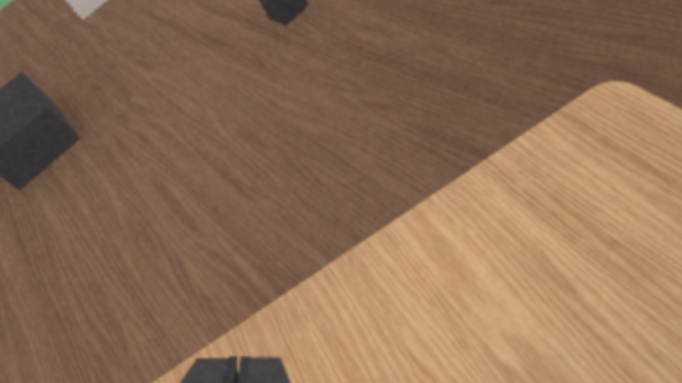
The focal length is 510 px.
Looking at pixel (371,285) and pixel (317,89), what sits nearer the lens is pixel (371,285).
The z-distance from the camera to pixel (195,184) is 1.63 m.
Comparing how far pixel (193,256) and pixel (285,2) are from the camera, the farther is pixel (285,2).
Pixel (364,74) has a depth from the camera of 1.67 m.
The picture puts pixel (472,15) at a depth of 1.66 m.
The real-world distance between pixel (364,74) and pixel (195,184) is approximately 0.66 m.
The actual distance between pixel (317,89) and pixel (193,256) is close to 0.69 m.
